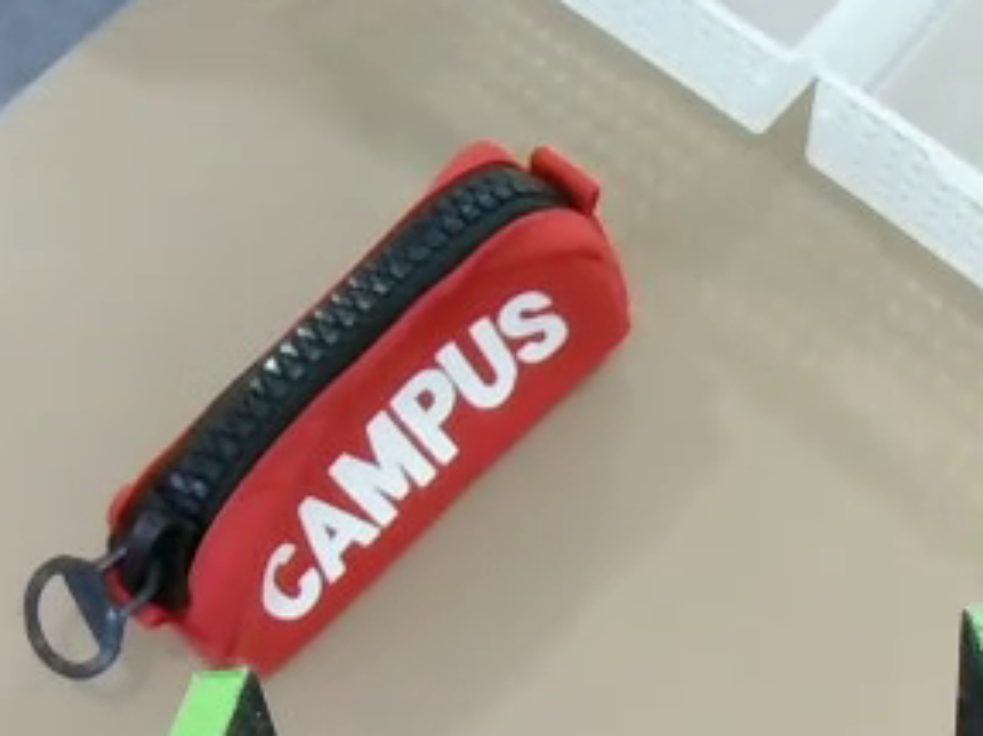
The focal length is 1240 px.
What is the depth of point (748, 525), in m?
0.470
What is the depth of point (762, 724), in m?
0.438
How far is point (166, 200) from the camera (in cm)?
52.8
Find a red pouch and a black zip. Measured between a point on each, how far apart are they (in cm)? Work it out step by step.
Red pouch: pixel (484, 309), depth: about 42.7 cm
Black zip: pixel (179, 504), depth: about 38.0 cm
Difference across the image: about 11.4 cm
Depth difference = 42.7 - 38.0 = 4.7 cm
Total distance = sqrt(difference across the image^2 + depth difference^2) = sqrt(11.4^2 + 4.7^2) = 12.3 cm
